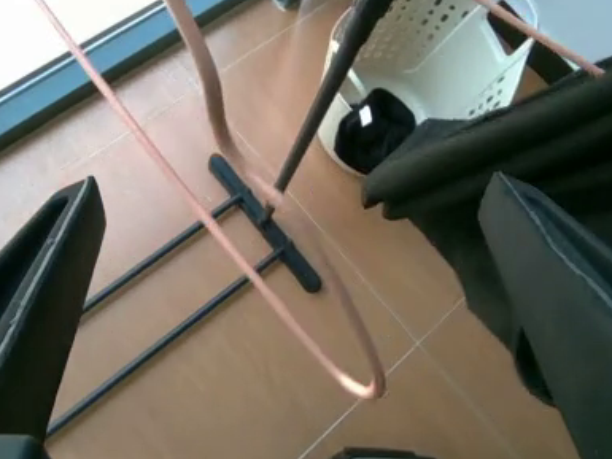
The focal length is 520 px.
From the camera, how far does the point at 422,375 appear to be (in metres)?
1.208

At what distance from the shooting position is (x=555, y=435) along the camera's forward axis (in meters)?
1.228

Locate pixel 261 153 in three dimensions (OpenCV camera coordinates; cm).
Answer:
(-11.4, -19.5, 130.9)

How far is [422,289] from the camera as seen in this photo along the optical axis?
127.3cm

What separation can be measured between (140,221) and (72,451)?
510mm

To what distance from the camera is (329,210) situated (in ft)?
4.243

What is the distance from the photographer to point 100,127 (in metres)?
1.250

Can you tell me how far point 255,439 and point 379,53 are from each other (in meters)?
0.962

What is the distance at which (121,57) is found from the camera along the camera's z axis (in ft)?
4.178

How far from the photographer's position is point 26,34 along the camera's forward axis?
3.799 ft

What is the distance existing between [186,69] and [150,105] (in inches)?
5.65

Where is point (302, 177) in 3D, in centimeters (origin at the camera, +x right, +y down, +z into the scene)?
(-1.0, -13.3, 130.7)

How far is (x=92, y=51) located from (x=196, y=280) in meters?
0.640

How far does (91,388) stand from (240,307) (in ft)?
1.185

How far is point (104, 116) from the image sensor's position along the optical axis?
1.257 metres

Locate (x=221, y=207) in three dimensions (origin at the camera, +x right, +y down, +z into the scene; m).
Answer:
(-0.202, -0.054, 1.229)

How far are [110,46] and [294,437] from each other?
3.417ft

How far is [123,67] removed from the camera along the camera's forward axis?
1.290 metres
